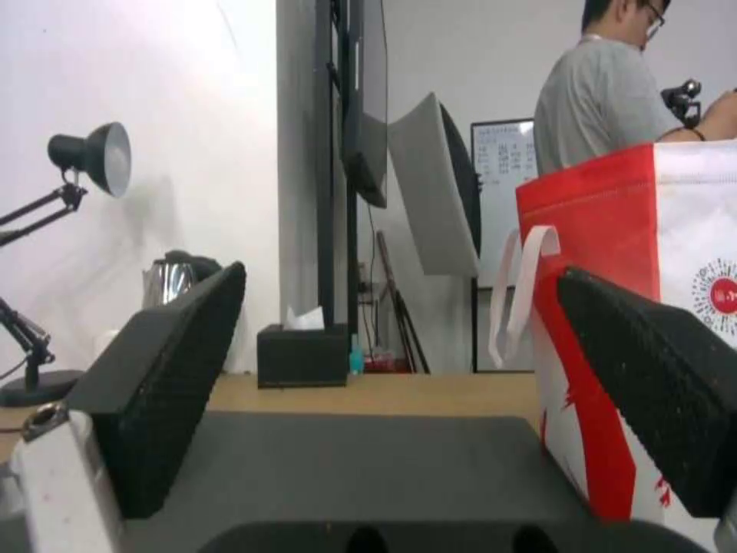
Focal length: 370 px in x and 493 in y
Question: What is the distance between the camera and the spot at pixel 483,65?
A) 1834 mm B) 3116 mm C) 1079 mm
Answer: B

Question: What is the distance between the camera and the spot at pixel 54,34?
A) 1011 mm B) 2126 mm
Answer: A

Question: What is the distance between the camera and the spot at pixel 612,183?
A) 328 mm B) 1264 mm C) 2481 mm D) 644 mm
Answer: A

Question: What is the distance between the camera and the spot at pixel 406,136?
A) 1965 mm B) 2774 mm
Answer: A

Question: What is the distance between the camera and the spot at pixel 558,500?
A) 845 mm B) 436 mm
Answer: B

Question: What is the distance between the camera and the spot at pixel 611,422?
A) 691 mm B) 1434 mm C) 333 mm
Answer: C

